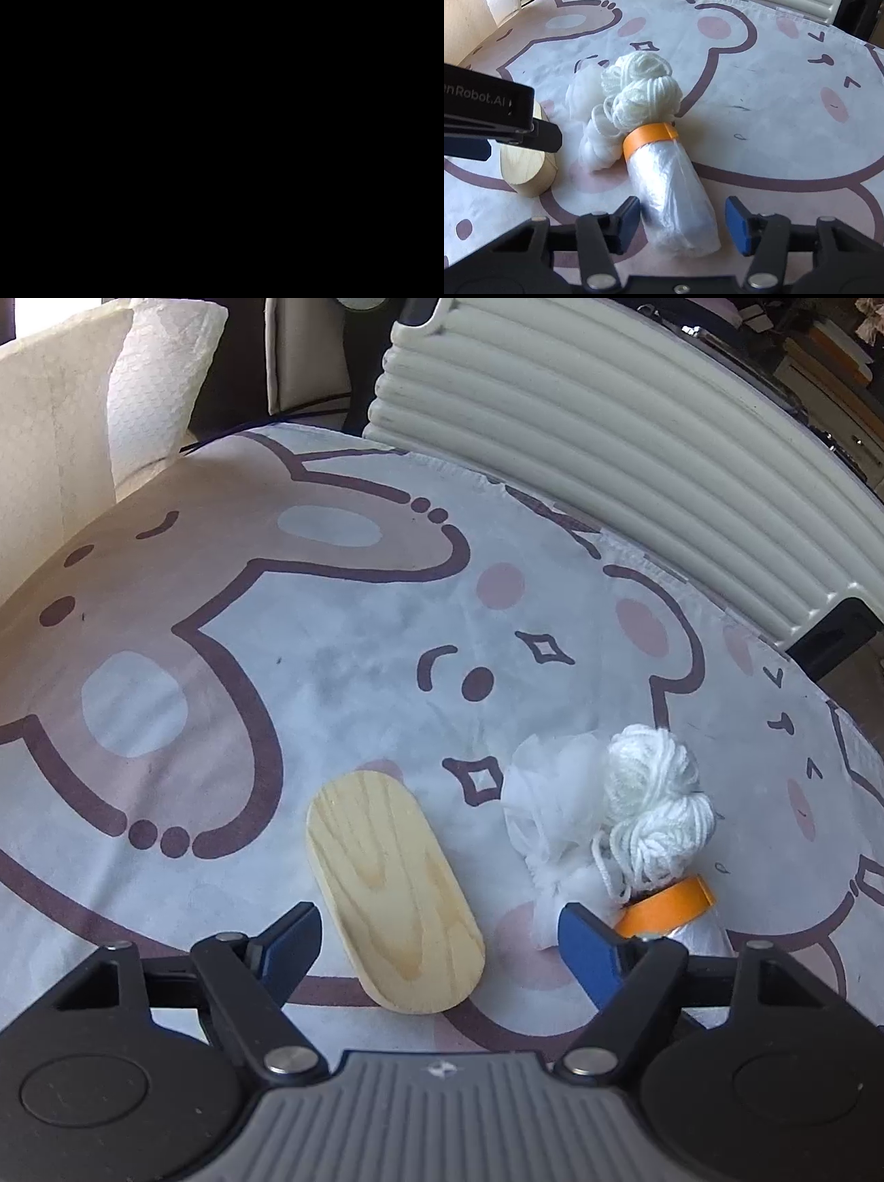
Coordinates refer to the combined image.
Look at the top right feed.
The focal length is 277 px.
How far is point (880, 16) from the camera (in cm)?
33.3
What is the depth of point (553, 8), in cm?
38.9
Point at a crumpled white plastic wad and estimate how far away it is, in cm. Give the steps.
Position in the image: (580, 95)
Endpoints: (576, 121), (597, 63)
Size in the image = sqrt((597 - 576)**2 + (121 - 63)**2) = 62 px
True size ~ 4.8 cm
Distance = focal length * true size / size in the image = 277 * 4.8 / 62 = 21.4 cm
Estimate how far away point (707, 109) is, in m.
0.251
